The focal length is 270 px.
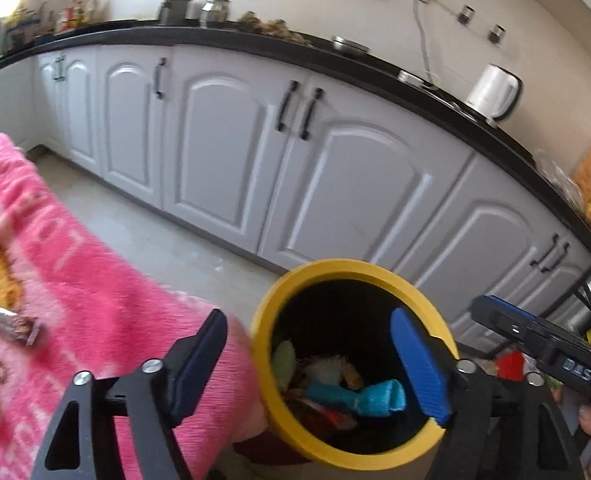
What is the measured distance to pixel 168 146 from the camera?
719 mm

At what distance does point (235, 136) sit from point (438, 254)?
617mm

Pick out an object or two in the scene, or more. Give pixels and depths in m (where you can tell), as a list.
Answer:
- small wrapper (14, 325)
- yellow-rimmed bin (263, 344): 0.246 m
- pink blanket (70, 284)

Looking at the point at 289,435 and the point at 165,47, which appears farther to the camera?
the point at 165,47

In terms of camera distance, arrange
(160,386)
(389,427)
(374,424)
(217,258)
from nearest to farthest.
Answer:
(160,386), (389,427), (374,424), (217,258)

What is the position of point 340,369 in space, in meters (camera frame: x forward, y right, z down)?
(0.404, 0.074, 0.218)

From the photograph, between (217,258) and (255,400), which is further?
(217,258)

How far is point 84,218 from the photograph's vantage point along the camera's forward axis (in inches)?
34.38

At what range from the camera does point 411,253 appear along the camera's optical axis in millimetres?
666

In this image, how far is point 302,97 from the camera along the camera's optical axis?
0.52 m

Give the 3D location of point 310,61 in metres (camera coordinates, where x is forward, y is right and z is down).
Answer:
(0.457, 0.027, -0.369)

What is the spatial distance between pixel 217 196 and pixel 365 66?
1.805ft

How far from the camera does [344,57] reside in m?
0.43

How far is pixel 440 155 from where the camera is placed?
49.2 centimetres

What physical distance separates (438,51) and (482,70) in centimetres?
19.6

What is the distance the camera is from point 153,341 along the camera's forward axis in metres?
0.17

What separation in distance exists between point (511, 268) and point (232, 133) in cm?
85.2

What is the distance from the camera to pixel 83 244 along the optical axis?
0.652ft
